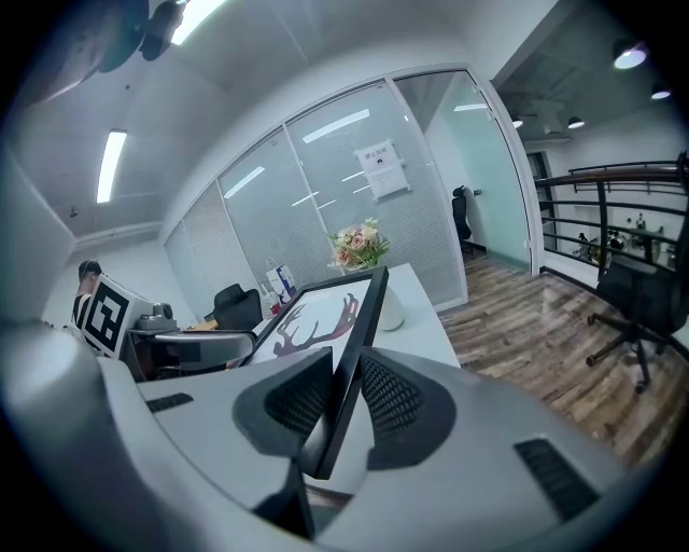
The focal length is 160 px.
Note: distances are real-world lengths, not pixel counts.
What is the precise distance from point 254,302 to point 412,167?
6.415 feet

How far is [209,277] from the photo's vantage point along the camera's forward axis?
7.347ft

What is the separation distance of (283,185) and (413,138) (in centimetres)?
136.8

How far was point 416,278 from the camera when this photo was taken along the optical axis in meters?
0.74

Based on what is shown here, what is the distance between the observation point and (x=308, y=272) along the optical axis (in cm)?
178.4

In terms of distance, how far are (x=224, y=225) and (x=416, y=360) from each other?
8.413 ft

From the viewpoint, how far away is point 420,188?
1.31 metres

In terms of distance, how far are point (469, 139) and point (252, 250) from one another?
3196mm

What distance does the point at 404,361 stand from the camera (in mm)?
80

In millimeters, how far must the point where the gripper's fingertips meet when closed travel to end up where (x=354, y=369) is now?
20

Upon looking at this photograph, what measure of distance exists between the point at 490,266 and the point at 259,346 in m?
2.69

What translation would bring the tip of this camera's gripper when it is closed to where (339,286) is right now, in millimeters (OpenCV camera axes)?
(-2, -37, 73)

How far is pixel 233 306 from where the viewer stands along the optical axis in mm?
1410

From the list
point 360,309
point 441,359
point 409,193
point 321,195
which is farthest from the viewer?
point 321,195

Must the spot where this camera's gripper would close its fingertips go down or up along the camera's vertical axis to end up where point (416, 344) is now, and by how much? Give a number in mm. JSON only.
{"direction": "down", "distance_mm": 132}

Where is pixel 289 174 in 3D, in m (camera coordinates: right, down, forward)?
(-0.608, -1.019, 1.493)

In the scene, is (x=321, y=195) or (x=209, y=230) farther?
(x=209, y=230)

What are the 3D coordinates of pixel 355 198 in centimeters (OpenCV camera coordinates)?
(7.9, -68.8, 145.5)

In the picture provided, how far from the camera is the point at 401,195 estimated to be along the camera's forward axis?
1366 mm

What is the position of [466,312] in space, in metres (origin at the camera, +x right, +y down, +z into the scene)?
(1.167, 0.394, 1.359)

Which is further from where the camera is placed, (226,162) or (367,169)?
(226,162)

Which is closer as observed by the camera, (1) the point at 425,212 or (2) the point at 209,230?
(1) the point at 425,212

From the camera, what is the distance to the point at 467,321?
1244 millimetres

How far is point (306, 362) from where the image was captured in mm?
86

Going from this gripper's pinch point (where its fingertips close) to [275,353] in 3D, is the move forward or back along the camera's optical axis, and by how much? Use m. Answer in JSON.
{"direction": "forward", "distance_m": 0.034}

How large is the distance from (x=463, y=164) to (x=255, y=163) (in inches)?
114.33

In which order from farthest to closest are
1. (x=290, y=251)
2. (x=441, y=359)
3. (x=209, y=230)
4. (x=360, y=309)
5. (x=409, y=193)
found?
(x=209, y=230) > (x=290, y=251) > (x=409, y=193) > (x=441, y=359) > (x=360, y=309)
